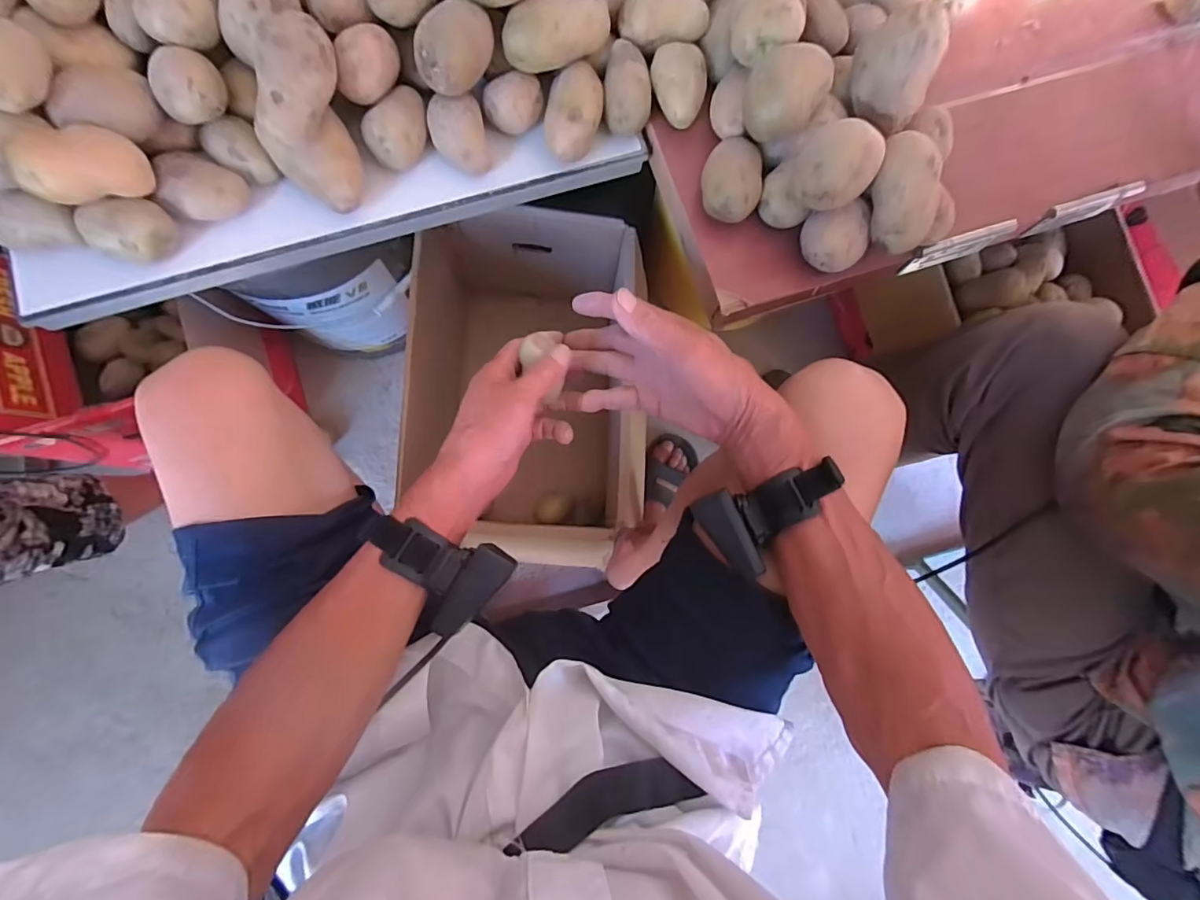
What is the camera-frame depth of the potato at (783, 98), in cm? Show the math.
Edges: (787, 43), (786, 137)
True span parallel to the image plane ≈ 7.8 cm
Apparent span = sqrt((787 - 786)^2 + (137 - 43)^2) = 94 px
Focal length ≈ 510 px
Distance from the camera = focal length * true span / apparent span = 510 * 7.8 / 94 = 42.3 cm
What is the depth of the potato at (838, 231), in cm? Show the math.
Edges: (835, 208), (835, 273)
True span parallel to the image plane ≈ 5.8 cm
Apparent span = 273 - 208 = 65 px
Distance from the camera = focal length * true span / apparent span = 510 * 5.8 / 65 = 45.5 cm
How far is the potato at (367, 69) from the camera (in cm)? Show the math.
Edges: (367, 22), (367, 106)
True span parallel to the image plane ≈ 7.2 cm
Apparent span = 106 - 22 = 84 px
Distance from the camera = focal length * true span / apparent span = 510 * 7.2 / 84 = 43.7 cm
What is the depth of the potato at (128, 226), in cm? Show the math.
Edges: (74, 228), (181, 232)
True span parallel to the image plane ≈ 9.2 cm
Apparent span = sqrt((181 - 74)^2 + (232 - 228)^2) = 107 px
Distance from the camera = focal length * true span / apparent span = 510 * 9.2 / 107 = 43.9 cm
